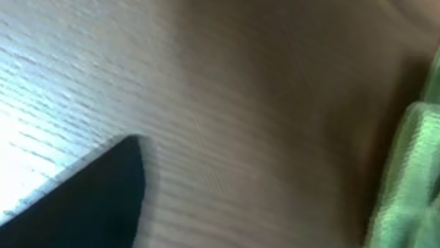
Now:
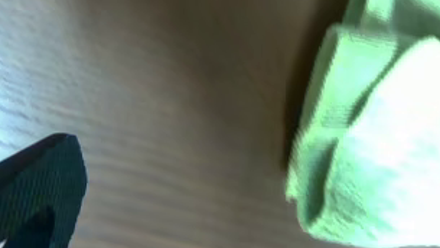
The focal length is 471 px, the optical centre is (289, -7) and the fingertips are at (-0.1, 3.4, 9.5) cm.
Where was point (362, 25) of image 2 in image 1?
out of view
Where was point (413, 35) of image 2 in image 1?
out of view
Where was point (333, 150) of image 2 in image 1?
[416, 231]
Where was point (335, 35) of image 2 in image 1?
[418, 112]
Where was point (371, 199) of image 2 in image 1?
out of view
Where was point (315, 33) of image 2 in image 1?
[396, 107]
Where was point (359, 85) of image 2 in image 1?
out of view
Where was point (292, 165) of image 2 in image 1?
[370, 240]
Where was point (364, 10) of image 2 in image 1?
out of view
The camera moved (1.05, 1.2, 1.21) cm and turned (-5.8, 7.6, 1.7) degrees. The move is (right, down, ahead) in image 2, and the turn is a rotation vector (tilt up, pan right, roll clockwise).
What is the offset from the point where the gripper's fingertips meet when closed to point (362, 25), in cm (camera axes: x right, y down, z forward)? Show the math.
Same point in image 1: out of view, so can't triangulate
Depth ≈ 24.0 cm
Right of the camera = (x − centre x) × depth ÷ focal length = (362 − 289) × 24.0 ÷ 471 = 3.7 cm
Down from the camera = (y − centre y) × depth ÷ focal length = (25 − (-7)) × 24.0 ÷ 471 = 1.6 cm
From the fingertips = (right, down, depth) − fingertips = (3.7, 1.6, 24.0) − (-0.1, 3.4, 9.5) = (3.8, -1.8, 14.5) cm
Between the fingers? no
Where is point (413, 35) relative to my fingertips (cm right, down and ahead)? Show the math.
Same point in image 1: out of view, so can't triangulate
Depth ≈ 25.8 cm
Right of the camera = (x − centre x) × depth ÷ focal length = (413 − 289) × 25.8 ÷ 471 = 6.8 cm
Down from the camera = (y − centre y) × depth ÷ focal length = (35 − (-7)) × 25.8 ÷ 471 = 2.3 cm
From the fingertips = (right, down, depth) − fingertips = (6.8, 2.3, 25.8) − (-0.1, 3.4, 9.5) = (6.9, -1.1, 16.3) cm
Between the fingers? no
